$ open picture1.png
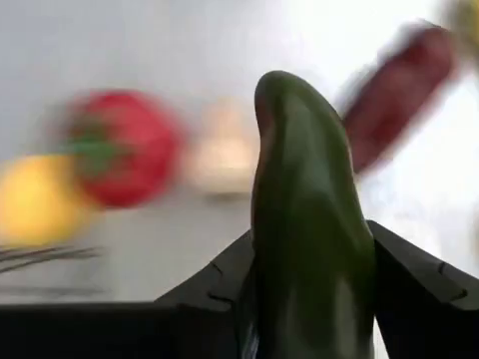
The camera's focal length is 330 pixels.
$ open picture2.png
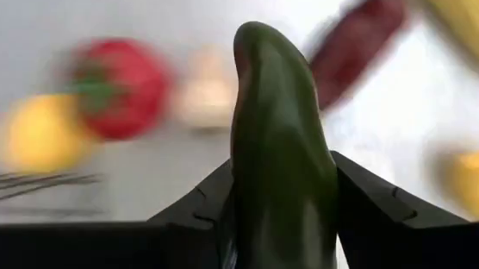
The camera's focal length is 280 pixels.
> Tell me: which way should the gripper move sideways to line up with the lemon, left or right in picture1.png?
left
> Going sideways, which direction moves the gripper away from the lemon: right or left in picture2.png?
right
